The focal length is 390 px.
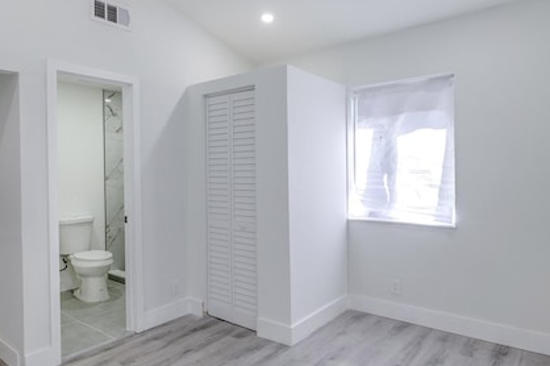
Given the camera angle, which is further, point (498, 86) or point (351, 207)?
point (351, 207)

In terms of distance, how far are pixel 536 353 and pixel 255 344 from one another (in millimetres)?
2016

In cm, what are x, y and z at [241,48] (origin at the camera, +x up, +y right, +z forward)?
(144, -37, 417)

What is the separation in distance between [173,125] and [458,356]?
9.54ft

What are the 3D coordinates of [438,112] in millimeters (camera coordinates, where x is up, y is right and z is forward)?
(595, 1360, 3453)

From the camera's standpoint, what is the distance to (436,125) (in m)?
3.47

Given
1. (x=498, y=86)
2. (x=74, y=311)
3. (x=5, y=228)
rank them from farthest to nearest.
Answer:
(x=74, y=311) → (x=498, y=86) → (x=5, y=228)

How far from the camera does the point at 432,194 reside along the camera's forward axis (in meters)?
3.50

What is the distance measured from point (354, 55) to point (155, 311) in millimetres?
2966

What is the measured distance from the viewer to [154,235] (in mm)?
3372

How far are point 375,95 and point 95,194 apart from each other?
3358mm

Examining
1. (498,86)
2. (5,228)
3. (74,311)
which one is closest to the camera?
(5,228)

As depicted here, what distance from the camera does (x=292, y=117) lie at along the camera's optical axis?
10.2ft

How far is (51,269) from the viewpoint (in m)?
2.62

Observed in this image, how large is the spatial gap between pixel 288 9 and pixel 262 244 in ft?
6.51

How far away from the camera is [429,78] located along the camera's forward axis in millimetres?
3482

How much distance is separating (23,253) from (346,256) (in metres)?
2.76

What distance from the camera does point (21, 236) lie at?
2.48 metres

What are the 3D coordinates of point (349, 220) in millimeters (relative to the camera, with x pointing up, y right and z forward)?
(-359, 699, 3893)

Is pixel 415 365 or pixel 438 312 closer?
pixel 415 365

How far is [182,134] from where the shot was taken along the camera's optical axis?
3.65 meters

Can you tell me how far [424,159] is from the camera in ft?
11.6

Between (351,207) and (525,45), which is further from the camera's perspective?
(351,207)
